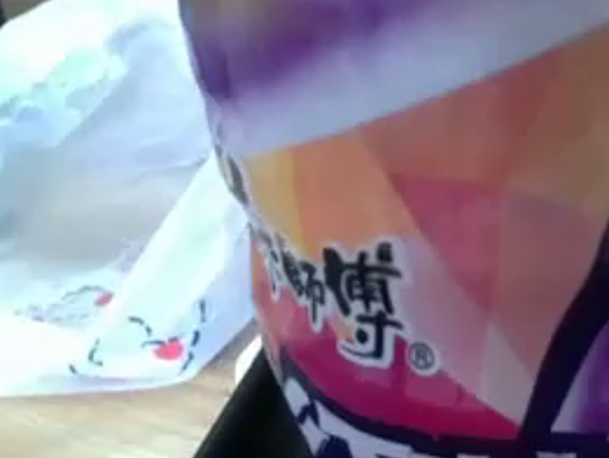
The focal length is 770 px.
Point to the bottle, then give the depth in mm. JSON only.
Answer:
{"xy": [523, 295], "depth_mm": 62}

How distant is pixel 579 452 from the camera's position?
0.224 ft

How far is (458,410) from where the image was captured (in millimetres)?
69

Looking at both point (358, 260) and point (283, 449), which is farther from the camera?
point (283, 449)

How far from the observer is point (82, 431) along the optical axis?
418mm

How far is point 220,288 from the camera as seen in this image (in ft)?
1.389

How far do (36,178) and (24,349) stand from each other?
0.824 feet

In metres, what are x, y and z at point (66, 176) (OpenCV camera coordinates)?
(-0.187, -0.040, 0.682)

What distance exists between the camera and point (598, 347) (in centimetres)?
6.3

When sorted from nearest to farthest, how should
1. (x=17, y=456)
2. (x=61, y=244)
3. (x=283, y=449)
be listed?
(x=283, y=449), (x=17, y=456), (x=61, y=244)

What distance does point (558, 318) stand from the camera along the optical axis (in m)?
0.062

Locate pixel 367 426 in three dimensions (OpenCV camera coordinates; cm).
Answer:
(0.6, 1.9, 7.5)

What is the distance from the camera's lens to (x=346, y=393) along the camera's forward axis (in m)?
0.074

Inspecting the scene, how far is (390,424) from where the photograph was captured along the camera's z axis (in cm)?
7.3

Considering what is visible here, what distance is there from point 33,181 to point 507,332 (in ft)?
2.143

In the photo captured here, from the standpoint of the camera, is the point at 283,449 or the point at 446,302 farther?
the point at 283,449

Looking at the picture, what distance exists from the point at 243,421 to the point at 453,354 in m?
0.036

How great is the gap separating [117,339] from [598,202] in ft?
1.278
